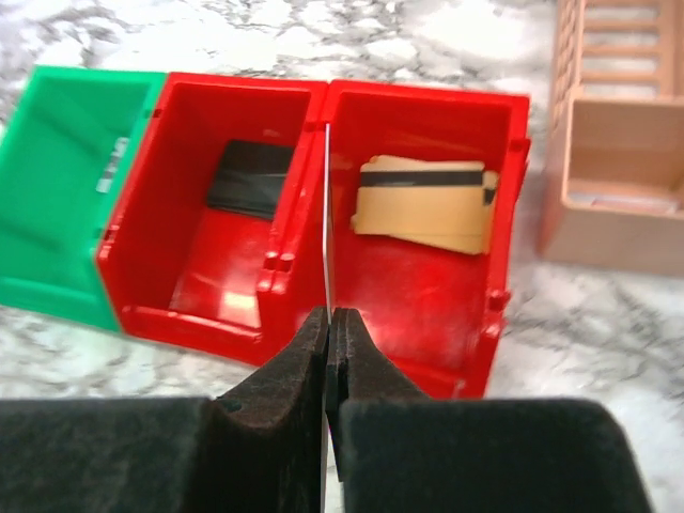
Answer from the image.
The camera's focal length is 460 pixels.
**Question:** Tell me if point [479, 235] is farther away than point [115, 96].
**Answer:** no

**Question:** Pick the nearer of point [663, 389] and point [382, 77].
**Answer:** point [663, 389]

**Question:** what is distance of point [212, 258] to the camera
Measure in m. Digits only.
**Answer:** 0.356

**Question:** In this photo, does point [269, 156] lie less than 0.2 m from the point the shot was taken from?
**Answer:** no

**Question:** From where this photo was taken, how far away is point [283, 170] (m)? Digits only.
**Answer:** 0.355

